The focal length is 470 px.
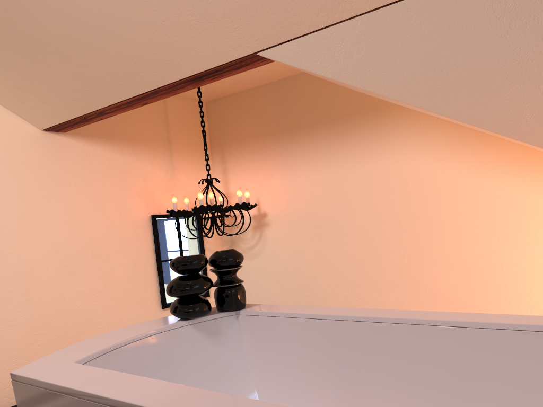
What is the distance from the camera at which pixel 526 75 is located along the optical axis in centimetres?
139

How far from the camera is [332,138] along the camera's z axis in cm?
305

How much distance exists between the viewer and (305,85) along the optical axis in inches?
124

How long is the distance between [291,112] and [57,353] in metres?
2.39

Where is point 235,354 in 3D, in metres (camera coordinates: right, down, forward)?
(-0.12, 0.44, 1.55)

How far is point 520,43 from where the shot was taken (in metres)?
1.34

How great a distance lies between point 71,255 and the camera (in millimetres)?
2673

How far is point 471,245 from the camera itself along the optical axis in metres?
2.59

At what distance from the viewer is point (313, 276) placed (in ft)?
10.5

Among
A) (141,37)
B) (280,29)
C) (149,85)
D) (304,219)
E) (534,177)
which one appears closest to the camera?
(280,29)

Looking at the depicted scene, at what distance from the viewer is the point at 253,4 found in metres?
1.53

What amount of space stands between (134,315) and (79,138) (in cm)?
114

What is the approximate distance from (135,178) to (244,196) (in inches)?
32.2

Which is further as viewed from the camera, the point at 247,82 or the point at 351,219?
the point at 247,82

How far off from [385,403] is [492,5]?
114 cm

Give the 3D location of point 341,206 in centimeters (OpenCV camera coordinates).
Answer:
(45, -10, 304)

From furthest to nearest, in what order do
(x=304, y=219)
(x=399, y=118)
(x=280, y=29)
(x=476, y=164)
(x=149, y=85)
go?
(x=304, y=219) > (x=399, y=118) > (x=476, y=164) > (x=149, y=85) > (x=280, y=29)

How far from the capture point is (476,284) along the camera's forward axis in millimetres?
2590

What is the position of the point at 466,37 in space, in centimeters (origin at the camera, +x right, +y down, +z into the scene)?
(58, -55, 139)

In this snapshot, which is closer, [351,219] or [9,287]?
[9,287]

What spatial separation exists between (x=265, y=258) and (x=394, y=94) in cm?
202

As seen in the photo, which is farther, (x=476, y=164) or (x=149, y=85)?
(x=476, y=164)

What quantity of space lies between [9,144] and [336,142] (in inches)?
74.2
